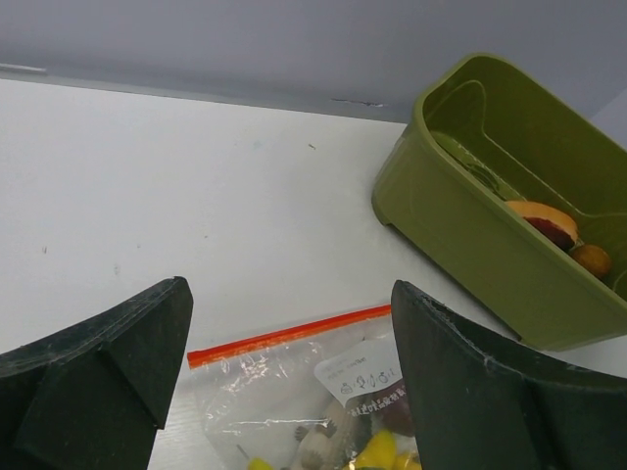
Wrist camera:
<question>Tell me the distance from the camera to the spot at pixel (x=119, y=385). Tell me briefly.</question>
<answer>Close to 9.5 cm.</answer>
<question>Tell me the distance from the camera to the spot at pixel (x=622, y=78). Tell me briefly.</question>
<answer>Close to 82.6 cm.</answer>
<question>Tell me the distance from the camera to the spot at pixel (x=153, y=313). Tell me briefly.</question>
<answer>Close to 11.6 cm.</answer>
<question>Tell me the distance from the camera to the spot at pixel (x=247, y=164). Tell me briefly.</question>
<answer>Close to 58.3 cm.</answer>
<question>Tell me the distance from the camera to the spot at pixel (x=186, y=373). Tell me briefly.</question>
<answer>Close to 41.8 cm.</answer>
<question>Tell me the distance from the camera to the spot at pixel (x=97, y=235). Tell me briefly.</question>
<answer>Close to 46.1 cm.</answer>
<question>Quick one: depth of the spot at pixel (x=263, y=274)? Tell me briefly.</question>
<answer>Around 50.2 cm.</answer>
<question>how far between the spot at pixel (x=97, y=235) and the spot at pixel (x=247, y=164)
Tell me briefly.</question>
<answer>Looks like 21.5 cm.</answer>
